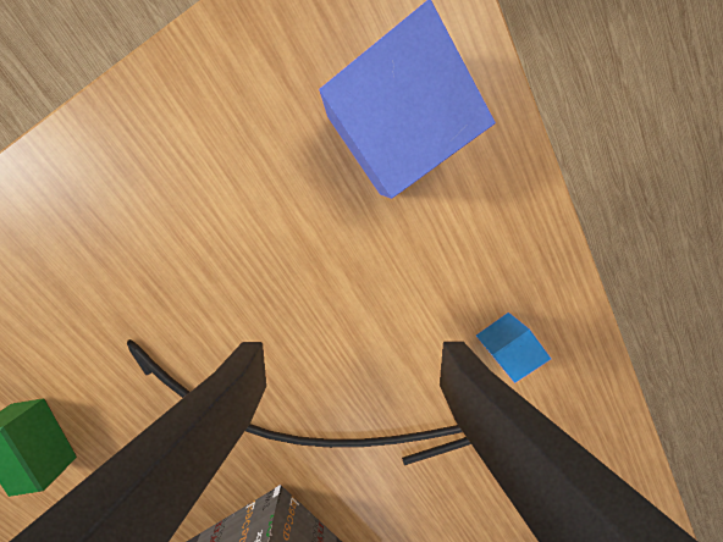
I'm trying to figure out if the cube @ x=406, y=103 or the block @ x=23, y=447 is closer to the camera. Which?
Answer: The cube
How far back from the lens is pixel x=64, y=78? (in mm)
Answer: 923 mm
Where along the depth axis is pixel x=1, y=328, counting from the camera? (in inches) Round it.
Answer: 7 in
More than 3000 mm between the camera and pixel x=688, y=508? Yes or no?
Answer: No
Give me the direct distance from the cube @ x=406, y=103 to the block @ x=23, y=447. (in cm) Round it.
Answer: 28 cm
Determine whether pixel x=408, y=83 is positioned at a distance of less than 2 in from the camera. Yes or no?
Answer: No
